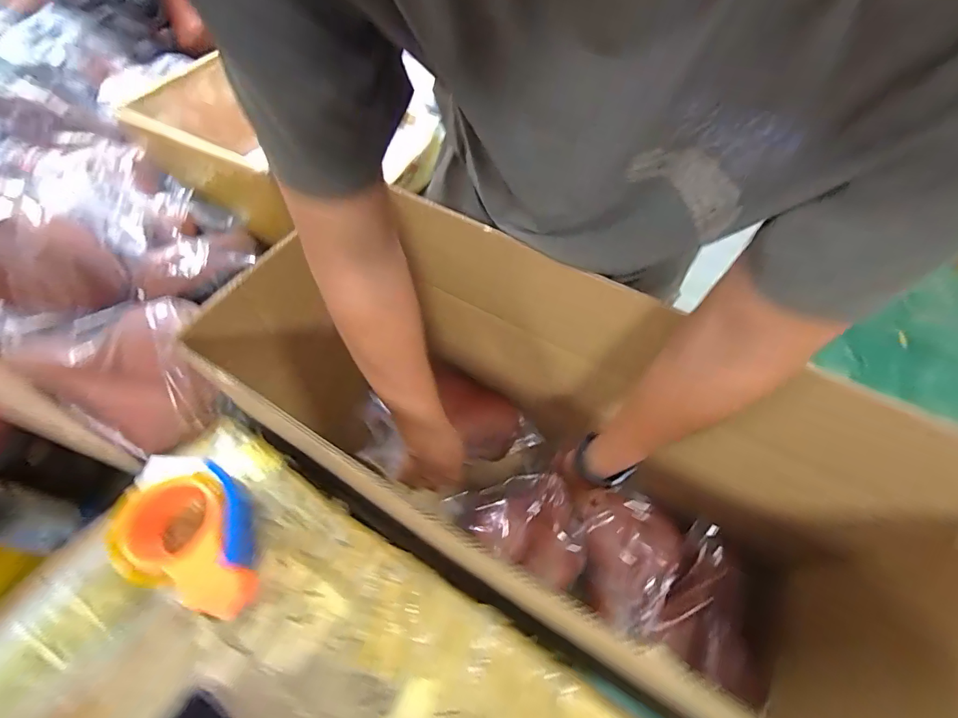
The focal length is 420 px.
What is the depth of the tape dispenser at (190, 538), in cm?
41.0
